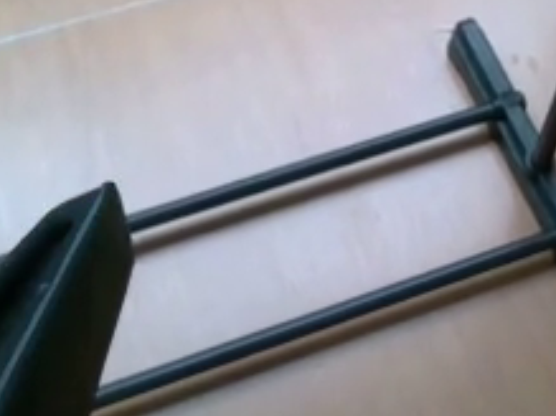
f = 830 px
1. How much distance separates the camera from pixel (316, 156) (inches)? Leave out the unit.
33.6
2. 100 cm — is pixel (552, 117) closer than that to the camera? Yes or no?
Yes
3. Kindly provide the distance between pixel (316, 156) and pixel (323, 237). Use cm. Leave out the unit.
8.5
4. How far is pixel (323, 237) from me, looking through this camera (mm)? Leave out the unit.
833
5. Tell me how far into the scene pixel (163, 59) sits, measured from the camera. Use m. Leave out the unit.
0.944
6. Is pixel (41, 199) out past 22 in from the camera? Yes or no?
Yes
